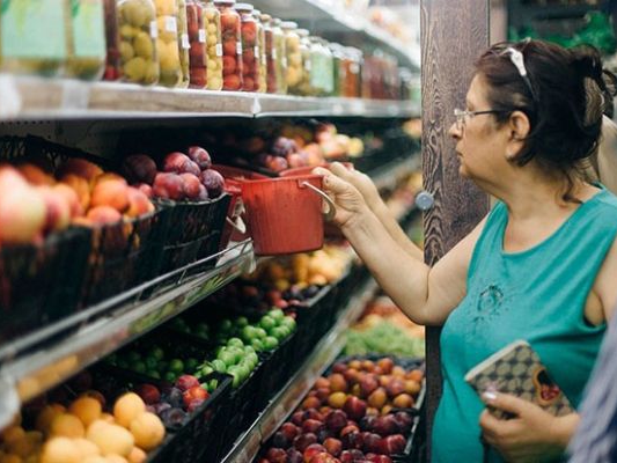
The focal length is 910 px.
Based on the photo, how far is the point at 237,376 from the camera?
7.89 feet

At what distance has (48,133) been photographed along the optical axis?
243cm

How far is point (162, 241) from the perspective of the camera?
182 cm

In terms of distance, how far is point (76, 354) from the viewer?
142cm

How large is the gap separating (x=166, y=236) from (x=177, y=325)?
0.95 m

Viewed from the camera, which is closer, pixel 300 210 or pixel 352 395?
pixel 300 210

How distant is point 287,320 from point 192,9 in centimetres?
111

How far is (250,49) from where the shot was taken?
2.83 m

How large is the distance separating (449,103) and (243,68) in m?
0.65

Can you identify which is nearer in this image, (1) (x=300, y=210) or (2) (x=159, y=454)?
(2) (x=159, y=454)

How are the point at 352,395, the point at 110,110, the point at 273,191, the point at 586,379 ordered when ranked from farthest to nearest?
the point at 352,395 > the point at 273,191 > the point at 586,379 > the point at 110,110

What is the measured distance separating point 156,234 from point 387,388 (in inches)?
82.0

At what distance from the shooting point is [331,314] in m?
3.75

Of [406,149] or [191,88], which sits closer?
[191,88]

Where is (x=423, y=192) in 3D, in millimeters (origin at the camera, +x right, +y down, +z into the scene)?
(357, -121, 2819)

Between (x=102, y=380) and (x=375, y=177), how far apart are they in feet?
10.9

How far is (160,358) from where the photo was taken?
2.39 meters

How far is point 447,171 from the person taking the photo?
2.85 m

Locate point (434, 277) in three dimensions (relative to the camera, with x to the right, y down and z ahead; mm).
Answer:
(360, 130, 2582)

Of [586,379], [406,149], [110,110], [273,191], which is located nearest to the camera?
[110,110]

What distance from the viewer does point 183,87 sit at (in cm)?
224

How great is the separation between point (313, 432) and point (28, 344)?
195 cm

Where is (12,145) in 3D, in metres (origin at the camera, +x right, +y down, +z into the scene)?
(-0.64, -0.19, 1.96)
